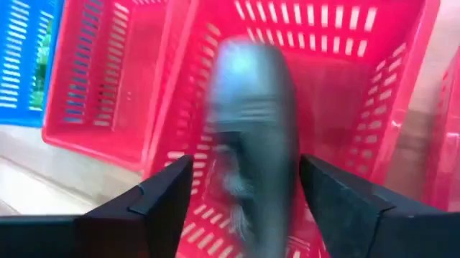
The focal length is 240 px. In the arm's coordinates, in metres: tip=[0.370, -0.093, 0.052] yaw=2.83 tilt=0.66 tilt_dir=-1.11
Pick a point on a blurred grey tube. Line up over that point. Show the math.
Blurred grey tube: pixel (251, 107)
Going straight down, the gripper lands at: (253, 168)
Offset right in the image ≈ -0.001 m
Offset up in the image ≈ 0.029 m
Image right, in the arm's axes = (cos(yaw), sin(yaw)) = (cos(2.83), sin(2.83)) = (-0.952, 0.307)
Image up, in the arm's axes = (-sin(yaw), cos(yaw)) = (-0.307, -0.952)
Move = offset right × image right + offset up × image up = -0.001 × (-0.952, 0.307) + 0.029 × (-0.307, -0.952) = (-0.008, -0.028) m
New position = tip + move = (0.370, -0.093) + (-0.008, -0.028) = (0.362, -0.121) m
Length of the move = √((-0.008)² + (-0.028)²) = 0.029 m
Lined up before moving (within 0.02 m)? 0.029 ≥ 0.02, so no
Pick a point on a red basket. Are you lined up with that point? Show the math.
Red basket: pixel (402, 86)
Going straight down, the gripper lands at: (253, 168)
Offset right in the image ≈ 0.058 m
Offset up in the image ≈ 0.031 m
Image right, in the arm's axes = (cos(yaw), sin(yaw)) = (cos(2.83), sin(2.83)) = (-0.952, 0.307)
Image up, in the arm's axes = (-sin(yaw), cos(yaw)) = (-0.307, -0.952)
Move = offset right × image right + offset up × image up = 0.058 × (-0.952, 0.307) + 0.031 × (-0.307, -0.952) = (-0.065, -0.012) m
New position = tip + move = (0.370, -0.093) + (-0.065, -0.012) = (0.305, -0.105) m
Length of the move = √((-0.065)² + (-0.012)²) = 0.066 m
Lined up (within 0.02 m)? 0.066 ≥ 0.02, so no
